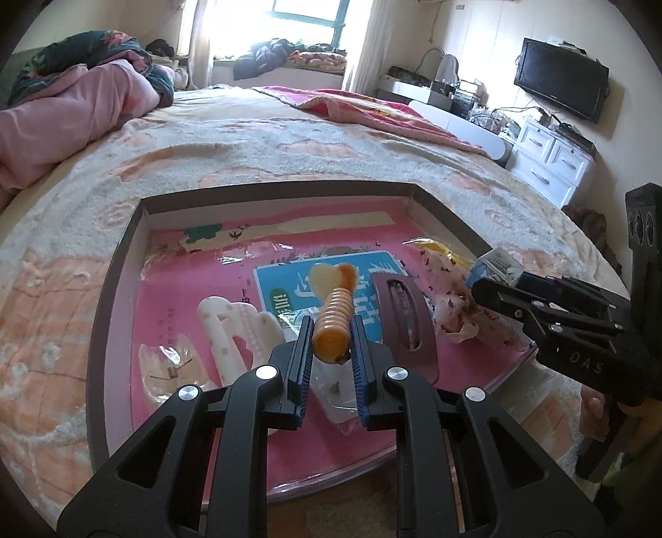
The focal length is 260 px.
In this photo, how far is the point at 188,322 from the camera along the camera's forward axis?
0.14m

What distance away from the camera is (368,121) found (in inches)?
25.08

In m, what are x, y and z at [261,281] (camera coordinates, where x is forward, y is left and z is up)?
(0.178, 0.049, -0.012)

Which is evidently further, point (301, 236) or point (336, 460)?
point (301, 236)

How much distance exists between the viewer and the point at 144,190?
0.848 ft

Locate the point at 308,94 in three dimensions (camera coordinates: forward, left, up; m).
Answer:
(1.062, 0.105, 0.843)

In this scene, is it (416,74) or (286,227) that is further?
(416,74)

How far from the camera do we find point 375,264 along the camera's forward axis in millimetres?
215

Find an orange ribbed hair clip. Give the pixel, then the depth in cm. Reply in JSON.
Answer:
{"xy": [333, 327], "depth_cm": 10.9}

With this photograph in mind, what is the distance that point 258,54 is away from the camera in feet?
6.00

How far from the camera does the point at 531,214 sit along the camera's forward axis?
450mm

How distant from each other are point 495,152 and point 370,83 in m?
1.69

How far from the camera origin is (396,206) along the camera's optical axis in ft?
0.97

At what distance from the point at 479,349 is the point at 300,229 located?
18.7cm

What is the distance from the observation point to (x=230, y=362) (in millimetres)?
104

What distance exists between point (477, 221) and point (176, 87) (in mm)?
2201

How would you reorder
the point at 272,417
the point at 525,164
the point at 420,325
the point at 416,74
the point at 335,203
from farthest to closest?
1. the point at 416,74
2. the point at 525,164
3. the point at 335,203
4. the point at 420,325
5. the point at 272,417

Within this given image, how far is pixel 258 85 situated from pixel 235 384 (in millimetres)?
2743
